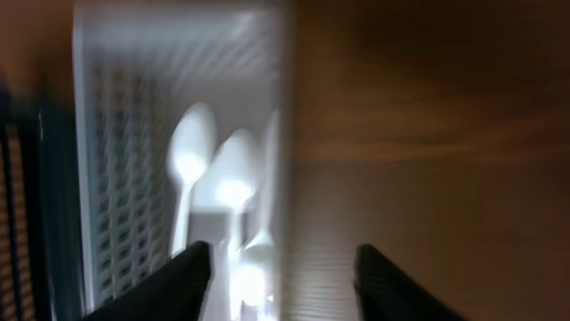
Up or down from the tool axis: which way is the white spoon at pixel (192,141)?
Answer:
down
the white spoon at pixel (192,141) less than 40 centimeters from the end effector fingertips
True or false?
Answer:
true
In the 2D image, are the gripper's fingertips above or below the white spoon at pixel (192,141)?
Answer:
below
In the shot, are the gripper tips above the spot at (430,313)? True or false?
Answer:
true
